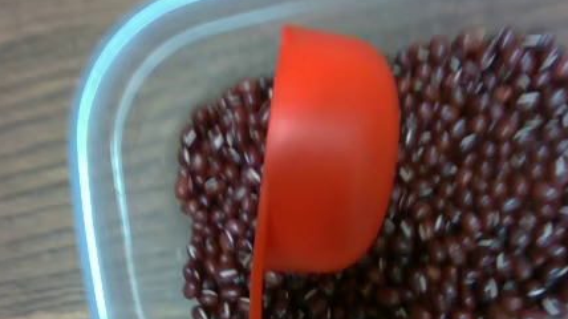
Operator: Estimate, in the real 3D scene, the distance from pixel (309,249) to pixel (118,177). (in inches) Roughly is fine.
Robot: About 4 inches, straight-line.
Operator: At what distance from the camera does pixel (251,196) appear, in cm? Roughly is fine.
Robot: The camera is 14 centimeters from pixel (251,196).
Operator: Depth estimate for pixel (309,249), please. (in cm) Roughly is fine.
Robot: Depth: 10 centimeters.
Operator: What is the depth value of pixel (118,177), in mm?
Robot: About 176 millimeters from the camera.
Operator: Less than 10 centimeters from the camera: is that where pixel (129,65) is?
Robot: no
